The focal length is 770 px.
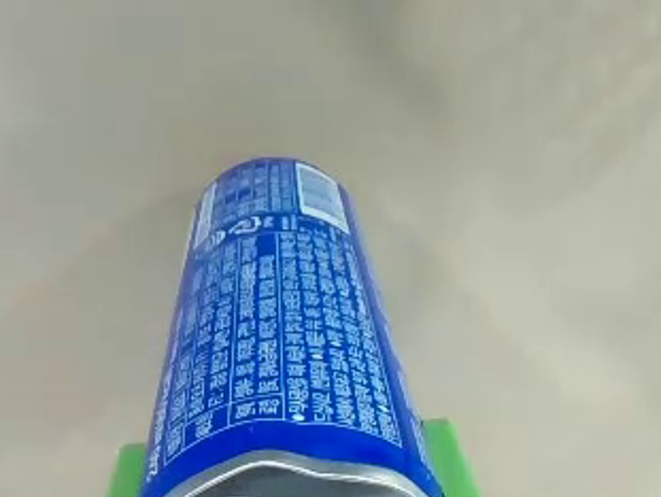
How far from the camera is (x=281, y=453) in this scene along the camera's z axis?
0.109m

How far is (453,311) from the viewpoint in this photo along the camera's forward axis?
0.948 feet

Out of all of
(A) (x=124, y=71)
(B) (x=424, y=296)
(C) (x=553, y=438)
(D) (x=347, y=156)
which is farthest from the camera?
(C) (x=553, y=438)

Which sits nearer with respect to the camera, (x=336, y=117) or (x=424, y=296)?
(x=336, y=117)

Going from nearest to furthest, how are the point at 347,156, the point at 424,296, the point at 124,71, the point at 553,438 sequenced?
the point at 124,71
the point at 347,156
the point at 424,296
the point at 553,438

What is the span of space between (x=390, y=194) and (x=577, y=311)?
9.8cm

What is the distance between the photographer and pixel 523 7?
0.245 metres

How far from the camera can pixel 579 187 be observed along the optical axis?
27.7 centimetres

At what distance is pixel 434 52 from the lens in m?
0.246

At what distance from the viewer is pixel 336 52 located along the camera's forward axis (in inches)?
9.44

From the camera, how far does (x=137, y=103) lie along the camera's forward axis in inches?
9.23

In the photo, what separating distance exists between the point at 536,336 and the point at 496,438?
5.2cm

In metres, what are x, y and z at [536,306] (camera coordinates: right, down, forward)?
(0.082, 0.023, 0.295)

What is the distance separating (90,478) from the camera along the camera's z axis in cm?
29.3

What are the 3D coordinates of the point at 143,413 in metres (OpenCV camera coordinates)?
(-0.071, 0.063, 0.283)

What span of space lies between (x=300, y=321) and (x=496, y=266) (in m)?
0.157

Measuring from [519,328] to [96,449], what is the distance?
175 mm

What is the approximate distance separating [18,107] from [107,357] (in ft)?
0.320

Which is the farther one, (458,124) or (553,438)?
(553,438)

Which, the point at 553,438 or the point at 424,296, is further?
the point at 553,438

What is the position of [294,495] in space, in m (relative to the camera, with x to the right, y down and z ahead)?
(-0.005, 0.037, 0.111)

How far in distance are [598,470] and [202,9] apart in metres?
0.272

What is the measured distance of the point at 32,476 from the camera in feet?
0.943
